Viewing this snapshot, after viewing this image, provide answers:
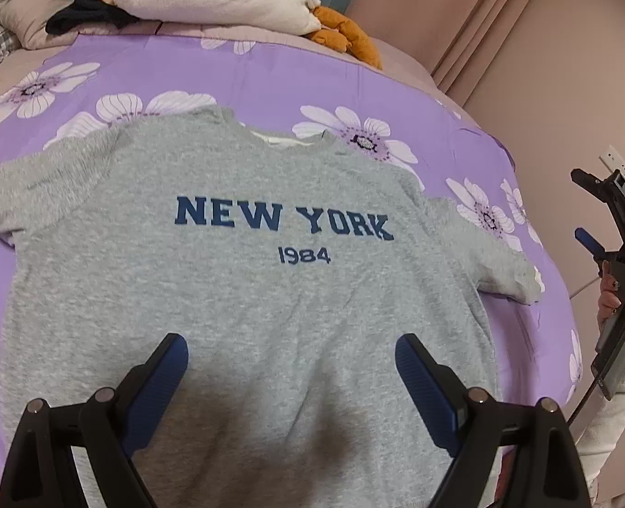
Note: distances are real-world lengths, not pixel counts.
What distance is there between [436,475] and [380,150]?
447 mm

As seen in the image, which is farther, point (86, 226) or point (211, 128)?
point (211, 128)

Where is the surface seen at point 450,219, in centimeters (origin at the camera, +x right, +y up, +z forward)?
(19.6, 4.9, 36.2)

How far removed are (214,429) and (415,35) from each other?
1623 millimetres

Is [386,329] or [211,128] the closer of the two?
[386,329]

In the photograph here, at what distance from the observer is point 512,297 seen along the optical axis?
340 millimetres

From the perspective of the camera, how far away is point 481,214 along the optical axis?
1.555ft

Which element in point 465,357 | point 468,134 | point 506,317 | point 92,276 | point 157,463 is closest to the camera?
point 157,463

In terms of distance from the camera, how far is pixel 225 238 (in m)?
0.210

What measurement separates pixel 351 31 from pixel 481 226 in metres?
0.651

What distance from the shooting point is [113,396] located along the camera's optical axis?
0.197 feet

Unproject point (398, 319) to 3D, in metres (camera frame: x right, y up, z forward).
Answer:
(0.074, -0.056, 0.230)

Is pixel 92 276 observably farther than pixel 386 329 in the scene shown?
No

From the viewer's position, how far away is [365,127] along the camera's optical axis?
1.557 ft

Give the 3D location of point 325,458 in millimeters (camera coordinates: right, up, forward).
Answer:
(10, -126, 139)

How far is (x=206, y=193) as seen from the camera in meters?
0.230

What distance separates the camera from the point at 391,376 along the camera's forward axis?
0.634 ft

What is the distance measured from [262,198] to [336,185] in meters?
0.094

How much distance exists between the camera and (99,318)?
132mm

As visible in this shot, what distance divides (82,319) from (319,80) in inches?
22.78

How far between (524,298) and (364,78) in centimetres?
54.7

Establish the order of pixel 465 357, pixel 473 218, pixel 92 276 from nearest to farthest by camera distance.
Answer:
pixel 92 276
pixel 465 357
pixel 473 218

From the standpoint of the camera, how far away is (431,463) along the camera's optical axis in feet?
0.520
